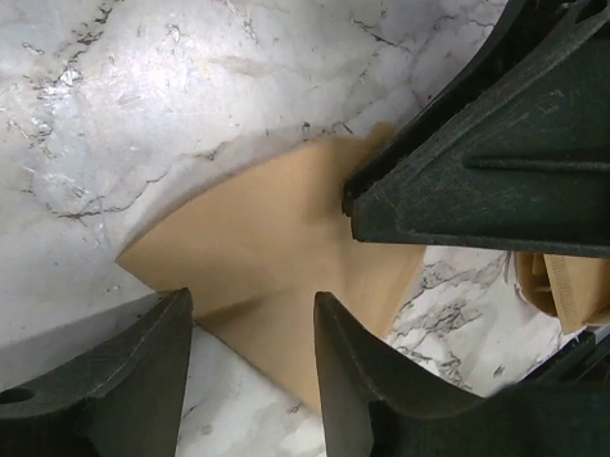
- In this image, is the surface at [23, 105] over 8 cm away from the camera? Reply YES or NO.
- YES
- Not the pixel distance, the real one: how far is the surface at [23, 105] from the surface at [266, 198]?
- 8 cm
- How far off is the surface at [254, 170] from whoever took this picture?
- 16 cm
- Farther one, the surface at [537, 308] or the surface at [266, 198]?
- the surface at [537, 308]
